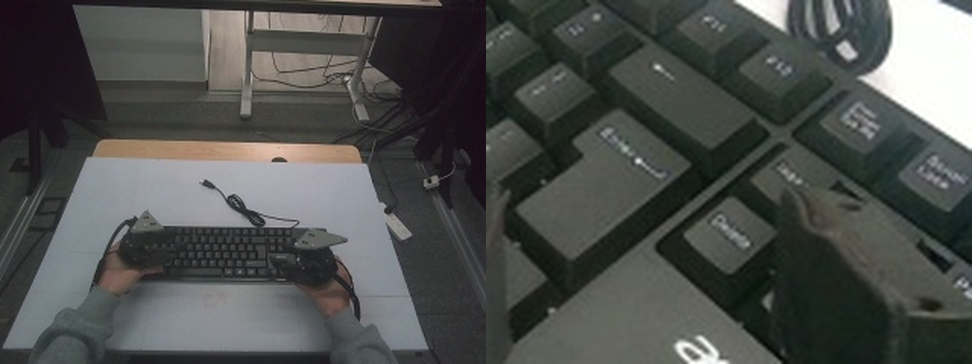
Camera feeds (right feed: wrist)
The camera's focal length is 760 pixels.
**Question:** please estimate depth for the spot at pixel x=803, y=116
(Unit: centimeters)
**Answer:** About 17.0 centimeters.

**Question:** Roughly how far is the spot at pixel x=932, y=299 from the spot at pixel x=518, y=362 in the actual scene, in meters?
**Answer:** About 0.076 meters.

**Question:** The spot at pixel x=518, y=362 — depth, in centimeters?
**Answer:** About 12.6 centimeters.

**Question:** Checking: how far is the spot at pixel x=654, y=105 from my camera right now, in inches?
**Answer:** About 6.3 inches.

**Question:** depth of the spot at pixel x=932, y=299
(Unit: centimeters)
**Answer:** About 7.9 centimeters.

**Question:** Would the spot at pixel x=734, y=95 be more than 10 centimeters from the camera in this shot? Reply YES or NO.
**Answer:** YES.

